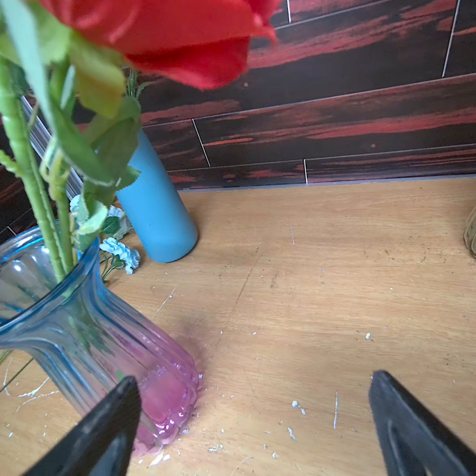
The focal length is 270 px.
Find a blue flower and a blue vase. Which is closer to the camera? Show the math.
Blue flower: pixel (111, 245), depth ~ 47.5 cm
Blue vase: pixel (151, 202), depth ~ 42.7 cm
Compare the depths: 42.7 < 47.5
Answer: blue vase
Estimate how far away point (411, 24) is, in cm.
38.2
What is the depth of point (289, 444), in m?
0.26
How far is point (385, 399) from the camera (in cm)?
8.8
